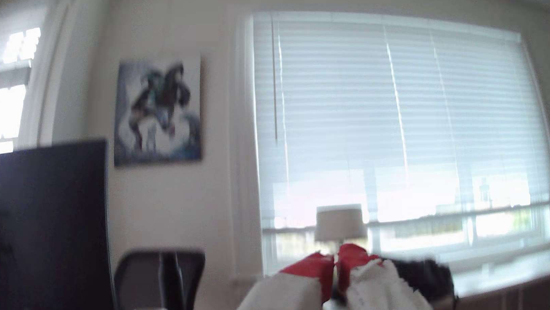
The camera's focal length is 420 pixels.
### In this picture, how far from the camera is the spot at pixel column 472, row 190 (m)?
about 2.53m

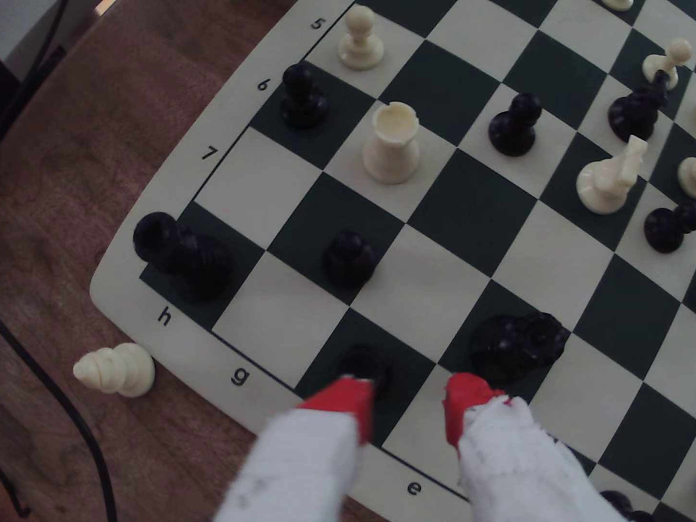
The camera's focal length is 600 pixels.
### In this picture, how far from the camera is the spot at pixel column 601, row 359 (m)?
about 0.21m

